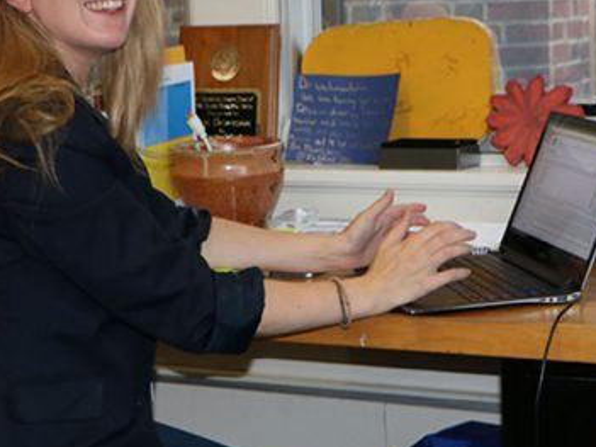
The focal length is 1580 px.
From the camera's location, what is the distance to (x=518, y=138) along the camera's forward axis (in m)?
2.67

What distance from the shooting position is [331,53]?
2.91 metres

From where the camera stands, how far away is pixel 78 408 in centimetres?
175

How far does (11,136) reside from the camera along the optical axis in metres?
1.73

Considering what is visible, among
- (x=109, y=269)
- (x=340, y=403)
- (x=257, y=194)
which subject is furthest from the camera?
(x=340, y=403)

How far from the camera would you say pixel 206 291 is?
1787mm

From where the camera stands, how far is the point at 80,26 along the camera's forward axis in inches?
74.8

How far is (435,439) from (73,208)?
1.02m

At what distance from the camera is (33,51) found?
185 cm

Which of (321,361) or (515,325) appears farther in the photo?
(321,361)

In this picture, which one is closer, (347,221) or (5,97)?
(5,97)

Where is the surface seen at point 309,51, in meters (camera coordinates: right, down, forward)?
(0.02, -0.32, 2.94)

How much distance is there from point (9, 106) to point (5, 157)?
7 centimetres

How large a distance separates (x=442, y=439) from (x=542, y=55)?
75cm

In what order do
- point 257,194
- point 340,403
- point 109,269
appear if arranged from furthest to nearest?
1. point 340,403
2. point 257,194
3. point 109,269

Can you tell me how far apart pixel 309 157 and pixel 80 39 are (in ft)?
3.35

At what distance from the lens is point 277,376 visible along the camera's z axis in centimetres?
295

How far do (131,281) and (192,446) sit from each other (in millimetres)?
416

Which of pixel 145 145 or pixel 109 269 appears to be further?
pixel 145 145

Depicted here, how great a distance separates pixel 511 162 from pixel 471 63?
0.70ft

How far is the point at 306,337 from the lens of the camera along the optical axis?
2.03m

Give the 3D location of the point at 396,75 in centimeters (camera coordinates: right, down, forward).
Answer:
(18, -26, 282)

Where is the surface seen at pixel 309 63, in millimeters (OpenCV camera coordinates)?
(22, -297, 2940)
